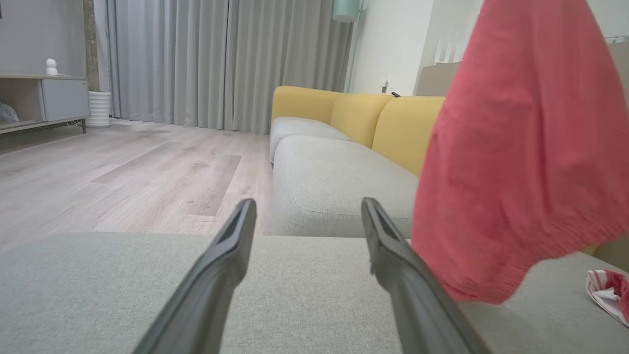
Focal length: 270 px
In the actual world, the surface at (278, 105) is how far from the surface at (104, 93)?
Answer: 1.74 m
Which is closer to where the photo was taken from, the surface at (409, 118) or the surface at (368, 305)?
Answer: the surface at (368, 305)
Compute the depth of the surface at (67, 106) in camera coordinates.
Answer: 2.03 m
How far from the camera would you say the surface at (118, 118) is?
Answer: 3.23 m
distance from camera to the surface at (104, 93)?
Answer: 2.53 m
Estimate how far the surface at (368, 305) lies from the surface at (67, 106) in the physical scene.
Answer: 2.79 m
